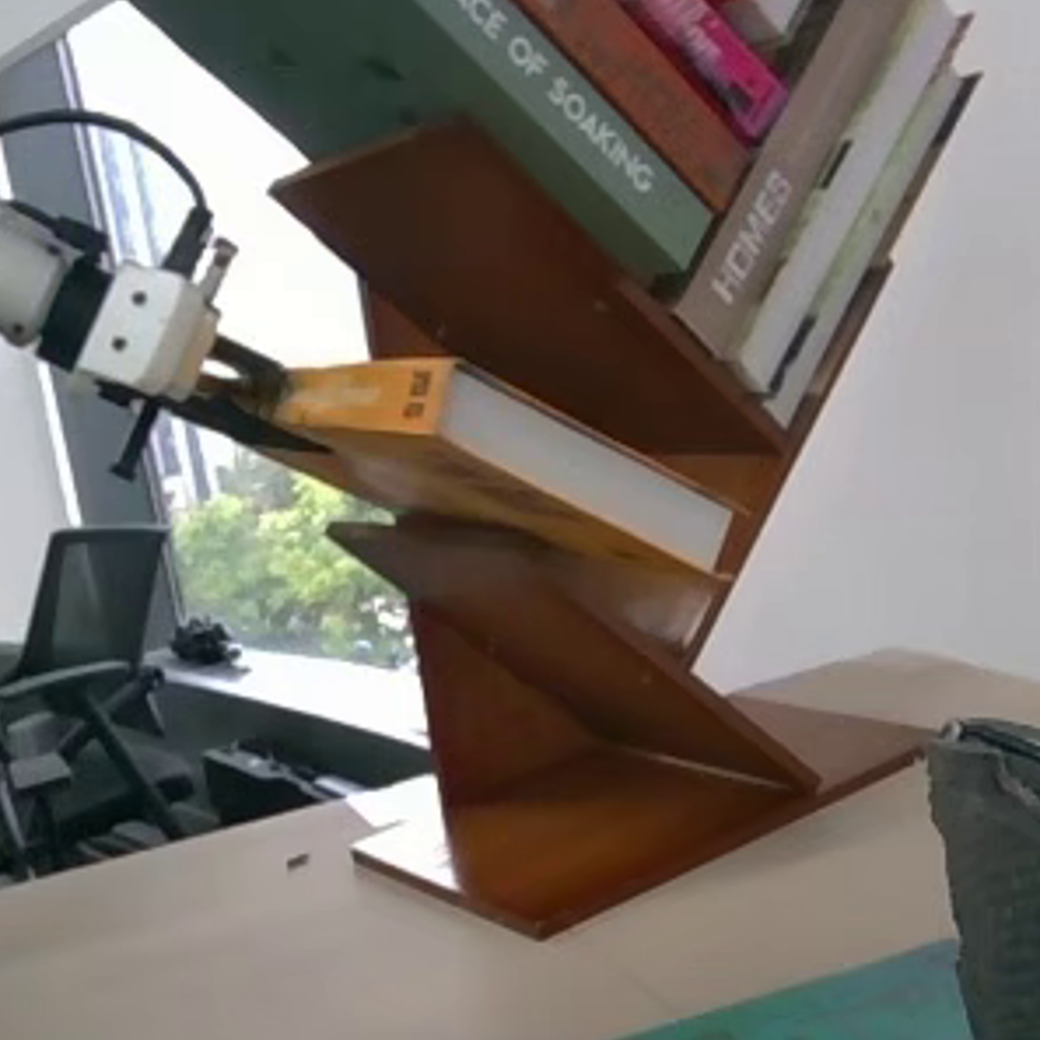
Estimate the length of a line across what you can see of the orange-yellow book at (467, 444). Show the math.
Real size ≈ 18.0 cm
Edge pixels: (281, 403), (718, 501)
Size in pixels = √((718 − 281)² + (501 − 403)²) = 448 px
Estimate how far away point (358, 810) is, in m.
0.806
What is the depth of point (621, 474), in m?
0.530
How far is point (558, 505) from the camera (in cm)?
52.8
